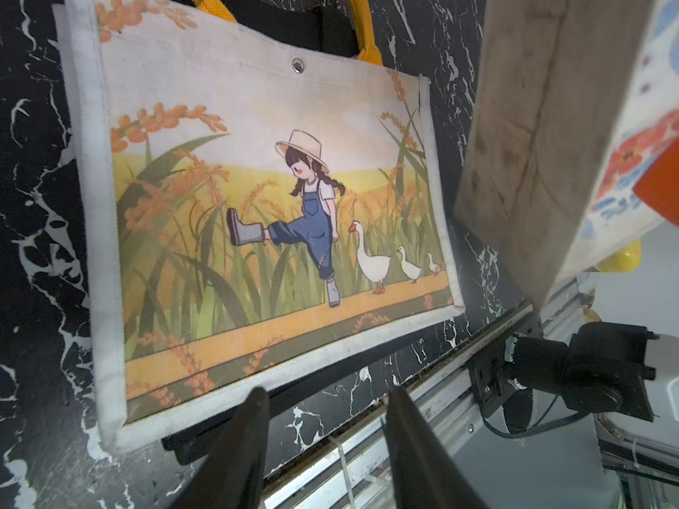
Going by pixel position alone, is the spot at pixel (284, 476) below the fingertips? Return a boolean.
True.
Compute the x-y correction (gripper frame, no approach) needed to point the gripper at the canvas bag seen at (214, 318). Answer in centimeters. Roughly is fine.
Left by 8 cm, down by 5 cm.
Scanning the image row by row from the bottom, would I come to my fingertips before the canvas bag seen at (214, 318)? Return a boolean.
True.
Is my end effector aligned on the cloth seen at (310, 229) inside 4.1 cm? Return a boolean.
True
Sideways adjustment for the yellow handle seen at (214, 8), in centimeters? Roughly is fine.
Left by 8 cm.
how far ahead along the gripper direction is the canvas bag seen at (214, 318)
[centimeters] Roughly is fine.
Roughly 9 cm.
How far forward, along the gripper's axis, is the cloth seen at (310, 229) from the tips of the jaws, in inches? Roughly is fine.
Roughly 6 in.
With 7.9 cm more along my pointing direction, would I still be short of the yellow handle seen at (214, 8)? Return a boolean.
True
